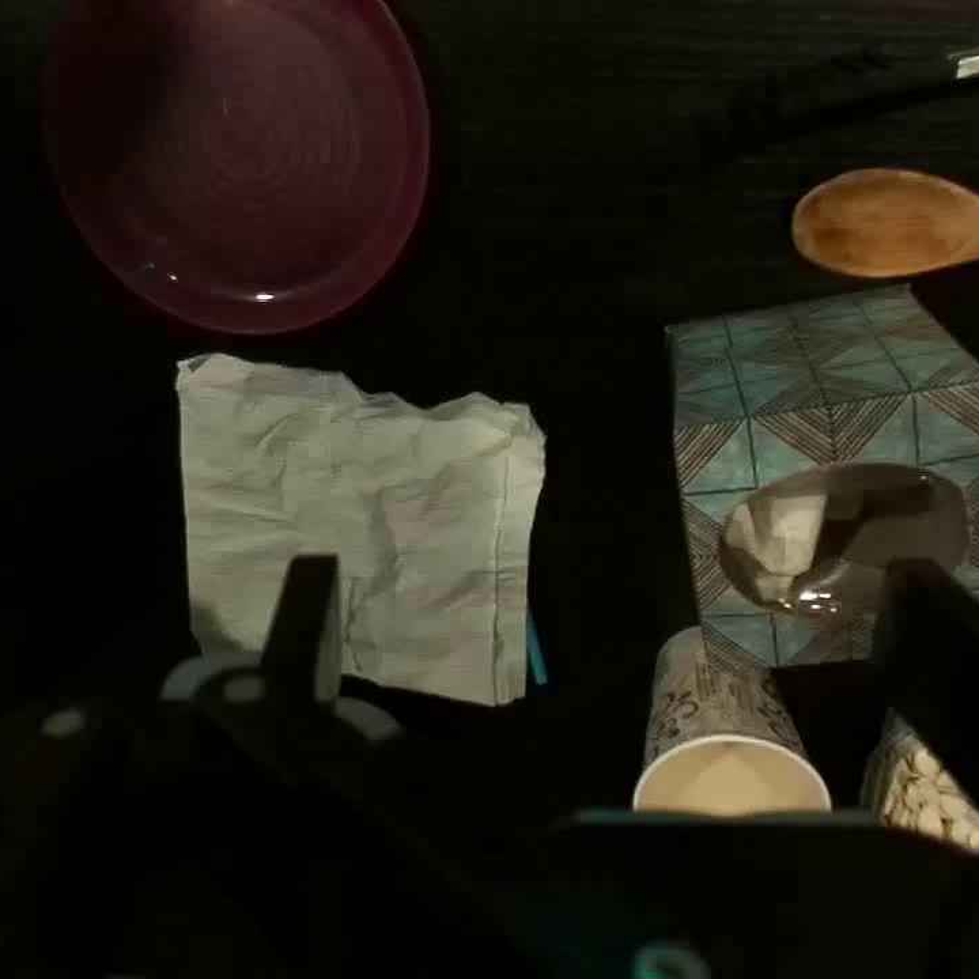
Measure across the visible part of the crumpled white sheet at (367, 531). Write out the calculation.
Real size ≈ 19.9 cm
Edges: (184, 503), (528, 556)
Size in the image = sqrt((528 - 184)^2 + (556 - 503)^2) = 348 px
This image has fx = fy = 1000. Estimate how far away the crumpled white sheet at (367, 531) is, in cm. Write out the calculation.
Distance from the camera = focal length * real size / size in the image = 1000 * 19.9 / 348 = 57.2 cm
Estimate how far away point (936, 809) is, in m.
0.55
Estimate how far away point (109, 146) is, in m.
0.49
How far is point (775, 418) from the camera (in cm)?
36.2
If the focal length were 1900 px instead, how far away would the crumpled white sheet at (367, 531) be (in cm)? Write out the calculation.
Distance from the camera = focal length * real size / size in the image = 1900 * 19.9 / 348 = 108.6 cm
